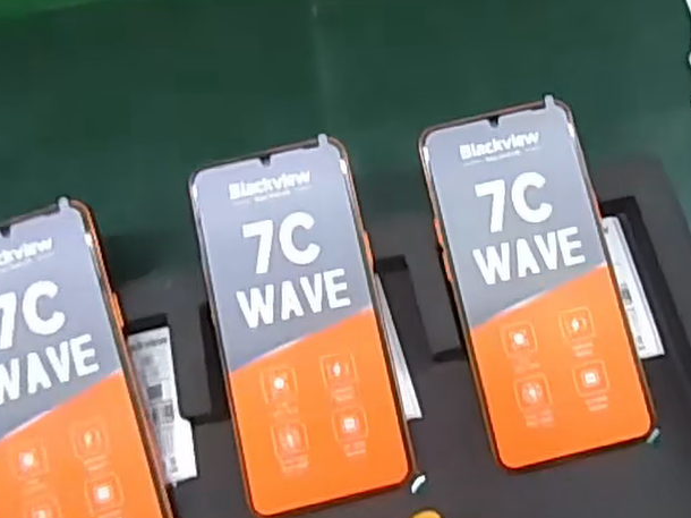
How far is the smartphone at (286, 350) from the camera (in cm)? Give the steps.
Opposite edges: (265, 152), (334, 501)
Actual size across the view ≈ 16.4 cm
Size in the image = √((334 - 265)² + (501 - 152)²) = 356 px
Focal length ≈ 790 px
Distance = focal length × actual size / size in the image = 790 × 16.4 / 356 = 36.4 cm
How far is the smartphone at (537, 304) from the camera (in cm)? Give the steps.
Opposite edges: (490, 113), (583, 453)
Actual size across the view ≈ 16.7 cm
Size in the image = √((583 - 490)² + (453 - 113)²) = 352 px
Distance = focal length × actual size / size in the image = 790 × 16.7 / 352 = 37.5 cm
